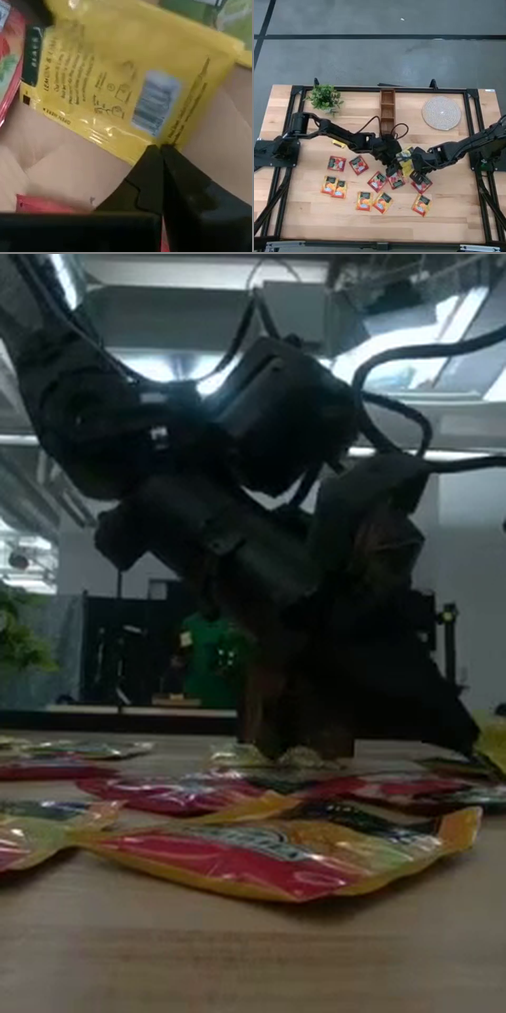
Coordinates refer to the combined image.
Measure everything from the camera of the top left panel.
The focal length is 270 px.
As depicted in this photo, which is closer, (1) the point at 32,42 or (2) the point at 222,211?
(2) the point at 222,211

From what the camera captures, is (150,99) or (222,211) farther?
(150,99)

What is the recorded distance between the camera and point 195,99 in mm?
90

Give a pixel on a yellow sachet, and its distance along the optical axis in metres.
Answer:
(118, 79), 0.095 metres

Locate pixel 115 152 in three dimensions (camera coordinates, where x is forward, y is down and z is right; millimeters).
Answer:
(102, 10, -4)

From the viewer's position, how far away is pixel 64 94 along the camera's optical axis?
103 millimetres

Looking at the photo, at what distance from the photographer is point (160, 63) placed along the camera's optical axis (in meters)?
0.089

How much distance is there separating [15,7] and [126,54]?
4.2 centimetres

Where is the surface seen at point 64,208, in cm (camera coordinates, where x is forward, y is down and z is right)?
(11.0, 3.3, -2.5)

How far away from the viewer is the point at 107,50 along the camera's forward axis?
0.306 ft

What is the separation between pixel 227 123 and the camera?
9.1 cm

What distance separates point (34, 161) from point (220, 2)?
90 mm

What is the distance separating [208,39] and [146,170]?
4.5 cm

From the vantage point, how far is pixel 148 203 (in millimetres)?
65

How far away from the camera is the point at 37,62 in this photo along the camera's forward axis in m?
0.102

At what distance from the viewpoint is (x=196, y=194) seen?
70 mm

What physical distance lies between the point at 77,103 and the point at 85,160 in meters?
0.022

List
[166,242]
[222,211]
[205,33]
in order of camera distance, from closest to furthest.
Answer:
[222,211] < [205,33] < [166,242]
